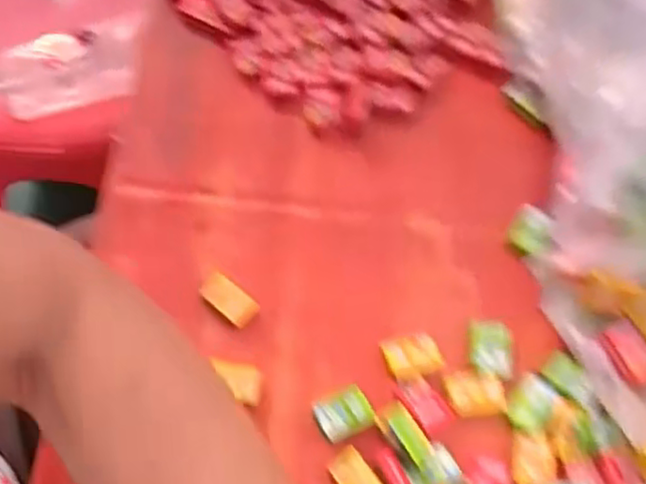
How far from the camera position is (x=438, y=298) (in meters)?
0.356

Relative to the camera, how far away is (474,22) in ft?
1.447

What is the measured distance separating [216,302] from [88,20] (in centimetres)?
62.2

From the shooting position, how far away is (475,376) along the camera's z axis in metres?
0.329

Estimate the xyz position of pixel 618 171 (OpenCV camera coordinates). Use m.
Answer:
(0.134, -0.029, 0.341)

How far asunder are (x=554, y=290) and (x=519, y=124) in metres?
0.105

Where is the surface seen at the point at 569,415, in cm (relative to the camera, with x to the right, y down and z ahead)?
(11.4, 8.4, 32.2)

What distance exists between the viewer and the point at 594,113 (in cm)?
35.1

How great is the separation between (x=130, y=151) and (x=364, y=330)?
0.167 m

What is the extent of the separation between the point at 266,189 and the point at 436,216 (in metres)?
0.094

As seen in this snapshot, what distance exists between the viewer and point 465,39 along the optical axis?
17.04 inches

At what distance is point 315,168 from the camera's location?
0.389m

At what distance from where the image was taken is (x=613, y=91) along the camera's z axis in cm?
34.6

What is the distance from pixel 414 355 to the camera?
329mm

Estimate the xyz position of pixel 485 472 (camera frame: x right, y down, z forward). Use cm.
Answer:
(7.4, 10.8, 30.5)

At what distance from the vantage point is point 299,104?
405mm

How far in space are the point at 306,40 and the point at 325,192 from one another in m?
0.105

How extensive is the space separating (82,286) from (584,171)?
0.249m
